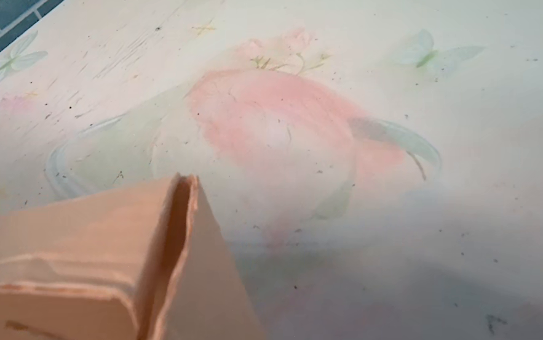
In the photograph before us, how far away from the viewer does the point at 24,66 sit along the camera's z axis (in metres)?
0.451

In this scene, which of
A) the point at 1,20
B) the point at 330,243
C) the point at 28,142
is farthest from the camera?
the point at 1,20

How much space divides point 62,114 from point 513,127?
12.99 inches

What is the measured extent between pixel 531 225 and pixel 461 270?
1.28 inches

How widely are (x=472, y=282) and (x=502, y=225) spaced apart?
0.091 feet

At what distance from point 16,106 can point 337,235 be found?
0.360 m

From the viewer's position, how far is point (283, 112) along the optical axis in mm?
269

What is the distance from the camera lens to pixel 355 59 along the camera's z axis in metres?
0.282

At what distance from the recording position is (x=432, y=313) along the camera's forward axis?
174 millimetres

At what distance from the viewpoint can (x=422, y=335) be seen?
17.0 cm

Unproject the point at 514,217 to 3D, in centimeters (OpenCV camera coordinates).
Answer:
(9.5, 1.7, 19.1)

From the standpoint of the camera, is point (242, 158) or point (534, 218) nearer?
point (534, 218)

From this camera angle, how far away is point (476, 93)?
0.237 m

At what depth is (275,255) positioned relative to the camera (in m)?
0.206

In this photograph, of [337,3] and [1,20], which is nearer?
[337,3]

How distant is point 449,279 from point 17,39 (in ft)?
1.926

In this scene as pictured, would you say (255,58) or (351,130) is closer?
(351,130)

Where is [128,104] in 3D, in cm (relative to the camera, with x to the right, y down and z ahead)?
(-11.9, -5.0, 32.9)

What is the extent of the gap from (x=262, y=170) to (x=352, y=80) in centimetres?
8.1

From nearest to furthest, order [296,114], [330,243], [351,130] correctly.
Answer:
[330,243] → [351,130] → [296,114]

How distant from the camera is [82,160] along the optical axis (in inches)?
11.73

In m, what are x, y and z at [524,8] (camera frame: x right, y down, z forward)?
(0.143, -0.089, 0.268)

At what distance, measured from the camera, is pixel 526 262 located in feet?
0.586
